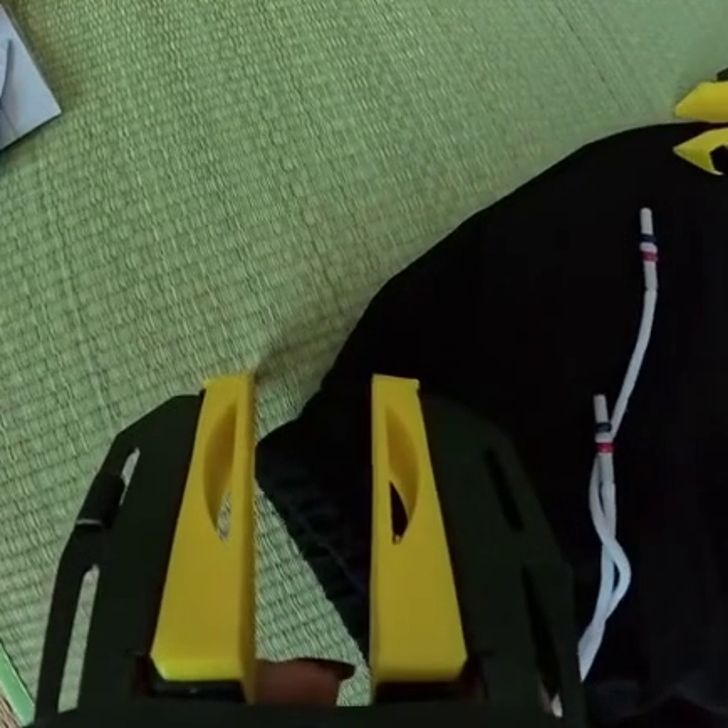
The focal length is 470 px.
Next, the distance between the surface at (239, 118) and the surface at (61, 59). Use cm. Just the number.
11.8
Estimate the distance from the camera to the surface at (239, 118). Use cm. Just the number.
22.6
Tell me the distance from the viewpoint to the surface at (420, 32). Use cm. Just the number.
26.3
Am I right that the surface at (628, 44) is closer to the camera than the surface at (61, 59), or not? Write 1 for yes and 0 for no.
0
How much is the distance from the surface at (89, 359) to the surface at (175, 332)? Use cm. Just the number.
4.3
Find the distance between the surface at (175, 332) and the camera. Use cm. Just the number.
20.5
